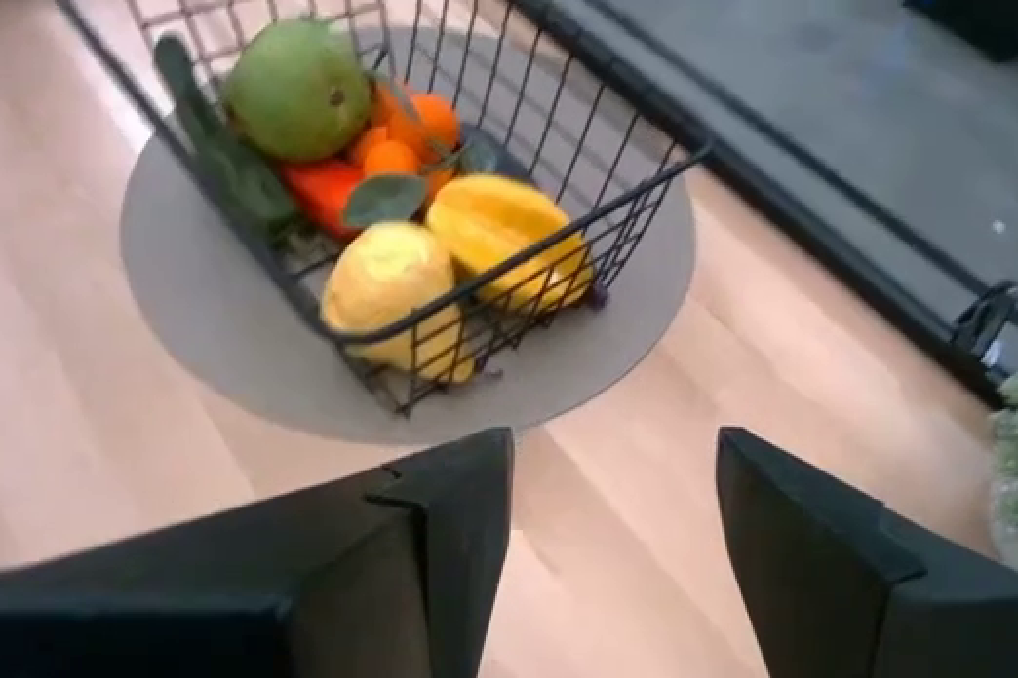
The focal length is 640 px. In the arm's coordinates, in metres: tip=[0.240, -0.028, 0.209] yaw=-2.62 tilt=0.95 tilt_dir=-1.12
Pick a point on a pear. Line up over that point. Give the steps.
Pear: pixel (297, 88)
Going straight down, the gripper lands at: (532, 649)
Error right in the image ~ -0.143 m
Error up in the image ~ 0.267 m
Image right, in the arm's axes = (cos(yaw), sin(yaw)) = (cos(-2.62), sin(-2.62)) = (-0.867, -0.498)
Image up, in the arm's axes = (-sin(yaw), cos(yaw)) = (0.498, -0.867)
Move = error right * image right + error up * image up = -0.143 * (-0.867, -0.498) + 0.267 * (0.498, -0.867) = (0.257, -0.160) m
New position = tip + move = (0.240, -0.028) + (0.257, -0.160) = (0.497, -0.188) m
Distance to move = sqrt(0.257**2 + (-0.160)**2) = 0.303 m
Lined up already (within 0.02 m)? 0.303 >= 0.02, so no
